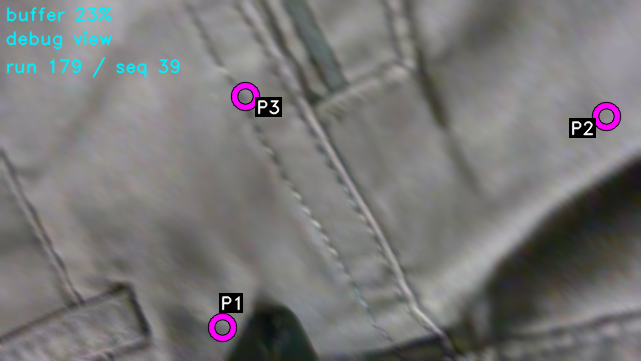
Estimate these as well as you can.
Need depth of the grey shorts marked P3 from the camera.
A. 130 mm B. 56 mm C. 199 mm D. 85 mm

D. 85 mm

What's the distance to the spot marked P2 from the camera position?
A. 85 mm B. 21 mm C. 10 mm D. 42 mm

A. 85 mm

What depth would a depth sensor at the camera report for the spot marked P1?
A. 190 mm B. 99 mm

B. 99 mm

